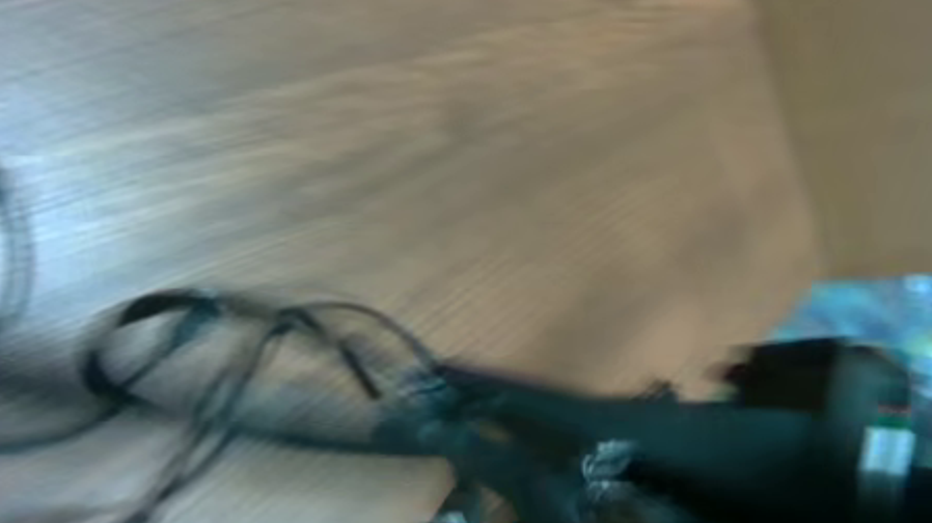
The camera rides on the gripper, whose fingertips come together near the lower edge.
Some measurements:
Q: In this image, how far are the gripper's fingertips from the small label at <891, 453> in inches? Format: JSON
A: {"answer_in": 3.6}
